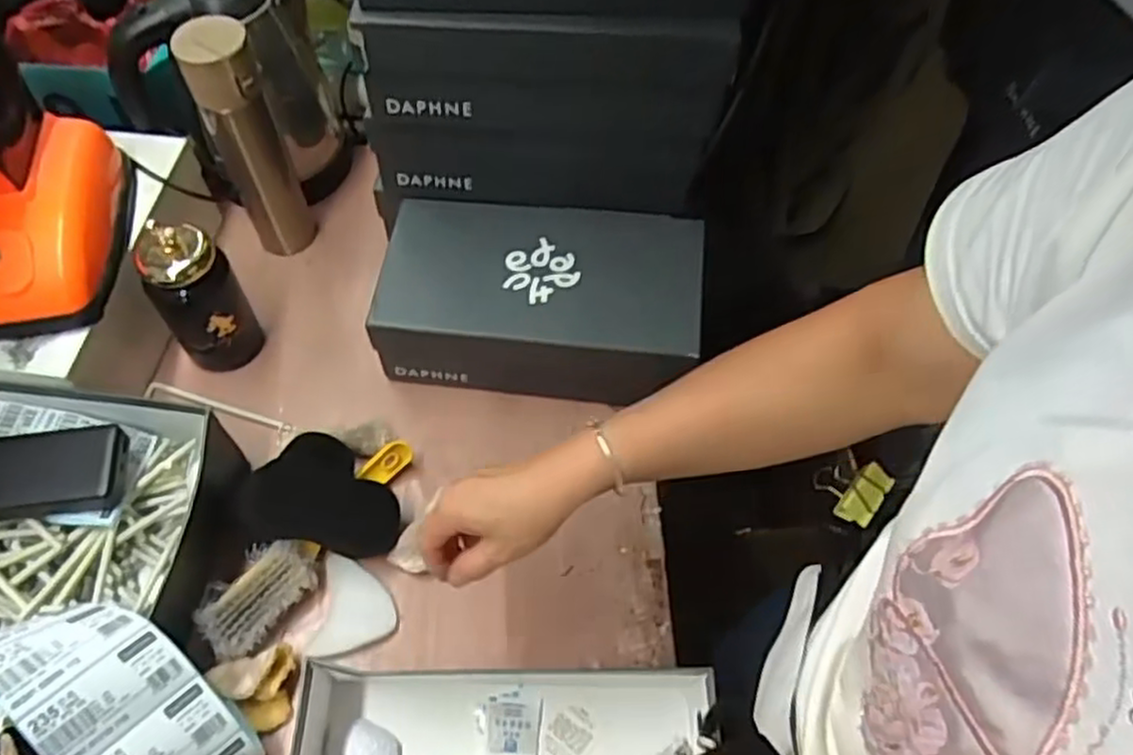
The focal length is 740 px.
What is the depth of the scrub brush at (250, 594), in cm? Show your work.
Opposite edges: (316, 546), (211, 651)
Actual size parallel to the image plane ≈ 12.5 cm
Size in the image = √((316 − 211)² + (651 − 546)²) = 148 px
Distance = focal length × actual size ÷ size in the image = 740 × 12.5 ÷ 148 = 62.5 cm
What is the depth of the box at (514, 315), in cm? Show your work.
Opposite edges: (375, 287), (701, 317)
Actual size parallel to the image plane ≈ 31.8 cm
Size in the image = √((701 − 375)² + (317 − 287)²) = 327 px
Distance = focal length × actual size ÷ size in the image = 740 × 31.8 ÷ 327 = 72.0 cm
